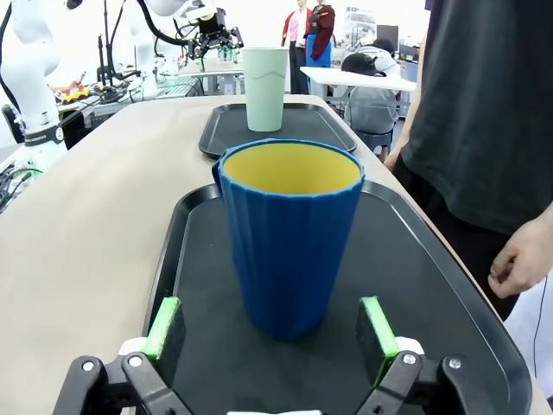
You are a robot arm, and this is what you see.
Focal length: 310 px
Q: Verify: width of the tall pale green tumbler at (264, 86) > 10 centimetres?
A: No
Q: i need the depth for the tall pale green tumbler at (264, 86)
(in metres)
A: About 0.534 metres
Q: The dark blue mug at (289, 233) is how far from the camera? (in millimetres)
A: About 152 millimetres
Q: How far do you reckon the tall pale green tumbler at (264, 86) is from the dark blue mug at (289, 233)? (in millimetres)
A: About 452 millimetres
